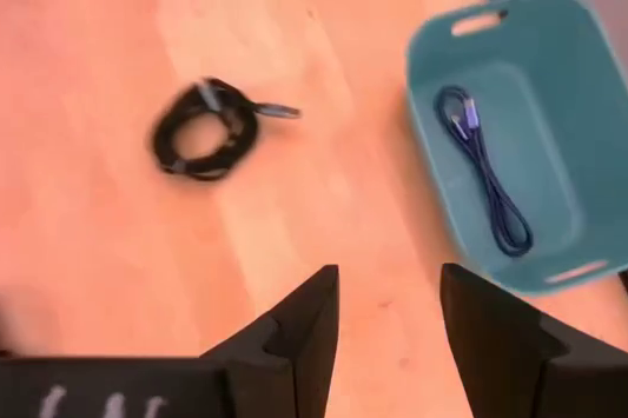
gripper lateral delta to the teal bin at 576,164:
18 centimeters to the right
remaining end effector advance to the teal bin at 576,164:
21 centimeters
